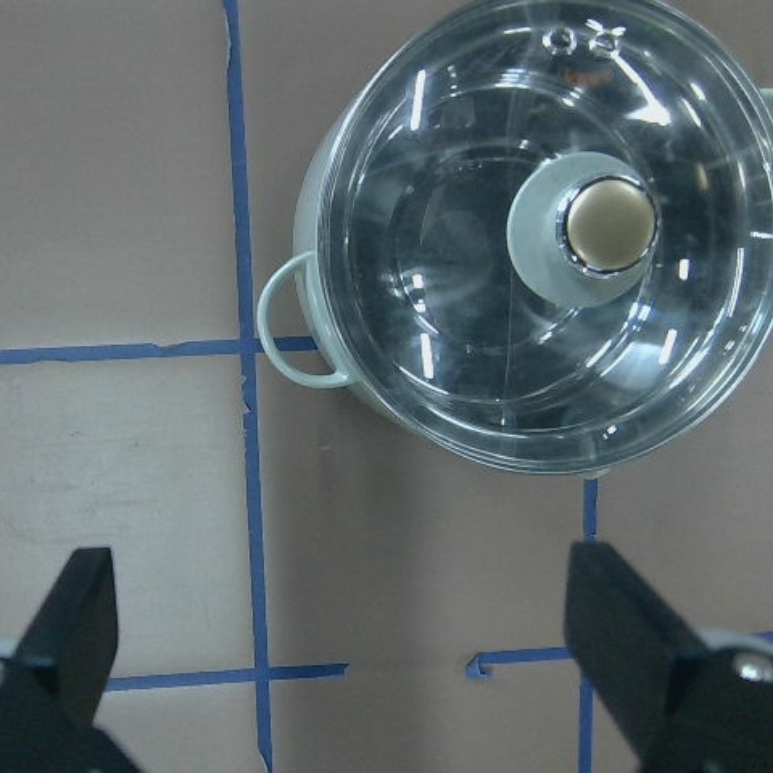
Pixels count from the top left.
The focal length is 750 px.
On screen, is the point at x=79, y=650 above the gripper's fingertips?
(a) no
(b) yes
(a) no
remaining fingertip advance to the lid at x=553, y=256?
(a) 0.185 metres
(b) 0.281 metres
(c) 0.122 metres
(a) 0.185 metres
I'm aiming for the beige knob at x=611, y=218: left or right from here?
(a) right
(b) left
(a) right
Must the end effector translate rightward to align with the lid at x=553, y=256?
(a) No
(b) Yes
(b) Yes
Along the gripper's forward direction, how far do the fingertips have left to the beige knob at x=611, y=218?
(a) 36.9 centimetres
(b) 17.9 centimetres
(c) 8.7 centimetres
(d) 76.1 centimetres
(b) 17.9 centimetres
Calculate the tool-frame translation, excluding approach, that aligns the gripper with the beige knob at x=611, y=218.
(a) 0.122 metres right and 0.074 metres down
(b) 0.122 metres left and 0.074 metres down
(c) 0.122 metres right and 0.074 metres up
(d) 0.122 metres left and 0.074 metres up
(c) 0.122 metres right and 0.074 metres up
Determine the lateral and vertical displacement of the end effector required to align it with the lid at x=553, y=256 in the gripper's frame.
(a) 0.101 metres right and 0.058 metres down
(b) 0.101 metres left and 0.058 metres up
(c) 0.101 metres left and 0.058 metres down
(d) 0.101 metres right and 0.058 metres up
(d) 0.101 metres right and 0.058 metres up
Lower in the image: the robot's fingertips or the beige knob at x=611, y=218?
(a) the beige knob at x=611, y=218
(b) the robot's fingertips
(b) the robot's fingertips
